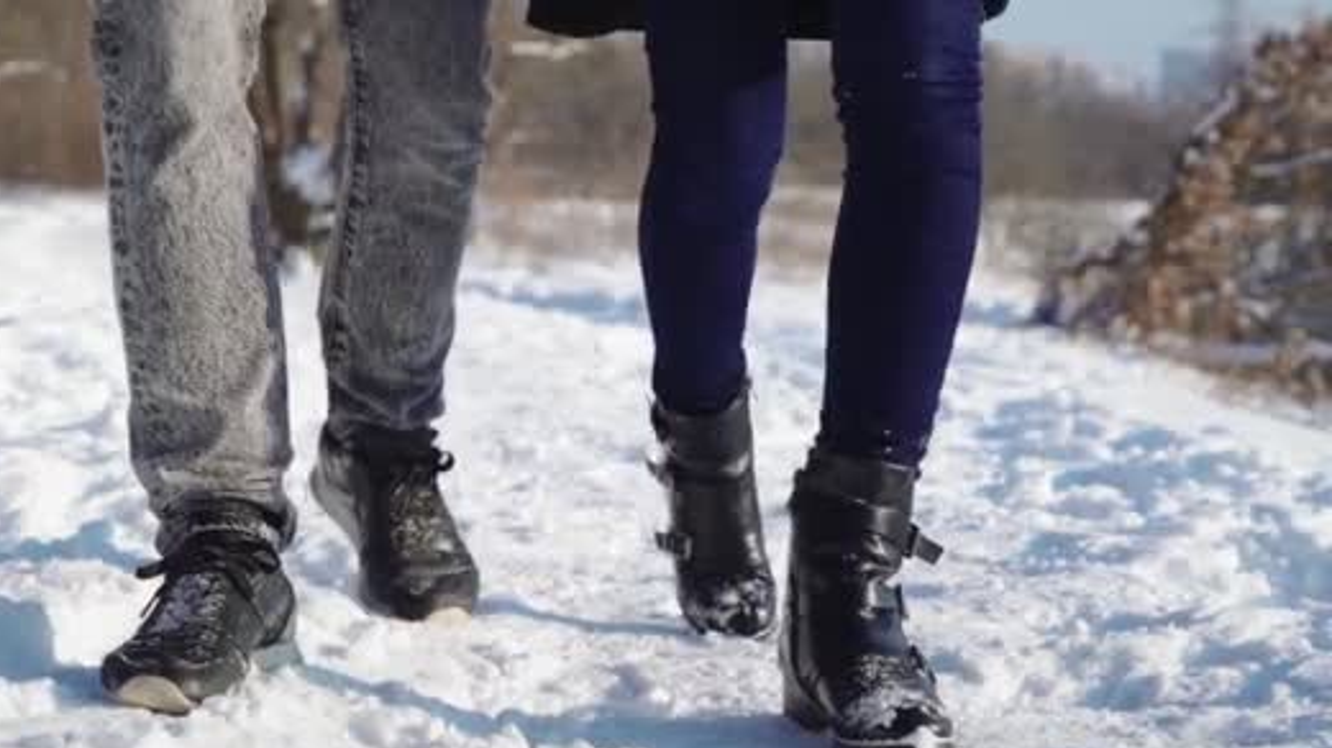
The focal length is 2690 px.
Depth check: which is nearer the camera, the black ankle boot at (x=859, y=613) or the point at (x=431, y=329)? It's the black ankle boot at (x=859, y=613).
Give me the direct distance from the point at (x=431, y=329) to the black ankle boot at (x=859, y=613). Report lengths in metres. They're about 0.59 metres apart.
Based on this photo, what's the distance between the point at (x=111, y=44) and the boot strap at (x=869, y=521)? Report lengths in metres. Roughly 0.67 metres in a straight line.
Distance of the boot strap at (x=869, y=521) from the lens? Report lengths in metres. Its depth is about 1.90 metres.
